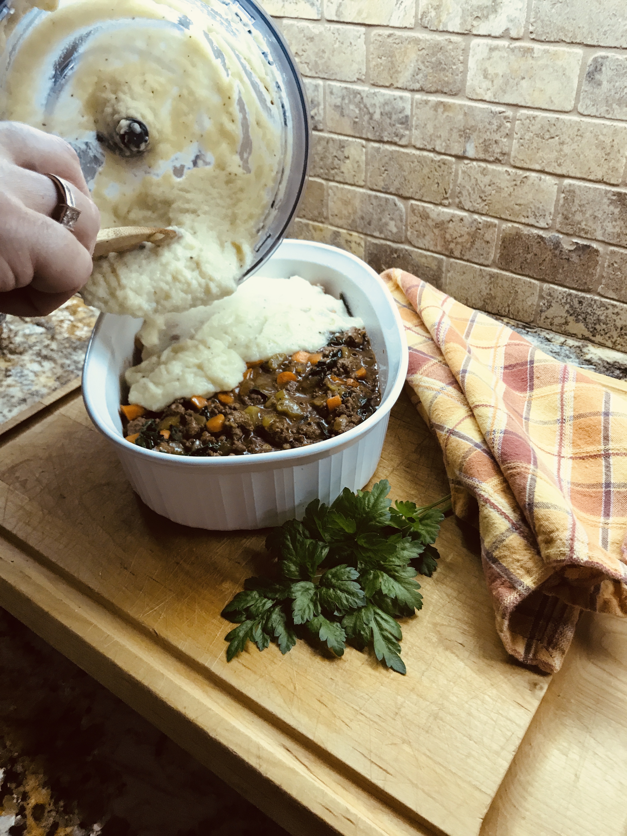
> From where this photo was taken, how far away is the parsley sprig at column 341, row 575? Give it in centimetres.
About 51.9 centimetres from the camera.
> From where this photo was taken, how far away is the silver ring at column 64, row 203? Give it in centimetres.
About 40.3 centimetres from the camera.
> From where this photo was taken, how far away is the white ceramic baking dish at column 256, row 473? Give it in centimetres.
About 53.1 centimetres from the camera.
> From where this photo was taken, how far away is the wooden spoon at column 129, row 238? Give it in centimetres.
About 55.2 centimetres from the camera.
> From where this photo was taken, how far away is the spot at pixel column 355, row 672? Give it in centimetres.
About 50.9 centimetres from the camera.
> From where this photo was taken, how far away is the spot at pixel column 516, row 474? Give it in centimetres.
About 53.9 centimetres from the camera.
